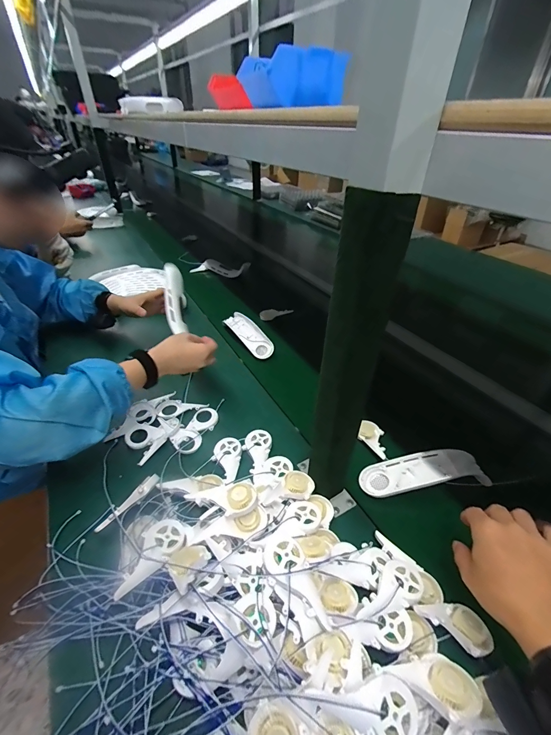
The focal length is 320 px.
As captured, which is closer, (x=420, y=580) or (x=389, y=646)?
(x=389, y=646)

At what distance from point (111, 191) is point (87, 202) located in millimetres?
205

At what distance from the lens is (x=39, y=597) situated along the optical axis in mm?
376

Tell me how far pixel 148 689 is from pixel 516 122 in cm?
52.1

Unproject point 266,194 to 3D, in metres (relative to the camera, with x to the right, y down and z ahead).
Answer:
(-0.062, -1.240, 2.321)

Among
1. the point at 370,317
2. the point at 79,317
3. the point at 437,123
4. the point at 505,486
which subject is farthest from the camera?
the point at 79,317

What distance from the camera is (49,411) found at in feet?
1.406

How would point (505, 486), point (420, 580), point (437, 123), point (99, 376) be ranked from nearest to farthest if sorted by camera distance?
point (437, 123) → point (420, 580) → point (99, 376) → point (505, 486)

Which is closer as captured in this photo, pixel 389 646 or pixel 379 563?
pixel 389 646

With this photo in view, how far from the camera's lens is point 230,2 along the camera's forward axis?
1.758 m

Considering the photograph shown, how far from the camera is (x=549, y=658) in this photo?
0.733ft

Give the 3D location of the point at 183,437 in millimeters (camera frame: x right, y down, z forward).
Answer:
(-159, 120, 560)

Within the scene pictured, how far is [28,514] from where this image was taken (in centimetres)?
59.3

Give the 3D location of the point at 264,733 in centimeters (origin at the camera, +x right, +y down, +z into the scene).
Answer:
(-0.9, 29.5, 26.1)

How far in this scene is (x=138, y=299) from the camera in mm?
734

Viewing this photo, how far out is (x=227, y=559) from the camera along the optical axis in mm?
361

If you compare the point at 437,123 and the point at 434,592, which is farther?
the point at 434,592

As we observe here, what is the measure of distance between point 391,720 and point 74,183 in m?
2.720

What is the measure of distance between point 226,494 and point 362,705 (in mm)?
233

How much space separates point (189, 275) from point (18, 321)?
0.591 metres

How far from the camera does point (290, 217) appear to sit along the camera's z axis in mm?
2262

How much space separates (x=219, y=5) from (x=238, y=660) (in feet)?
9.055

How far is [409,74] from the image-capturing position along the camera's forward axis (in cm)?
19.5
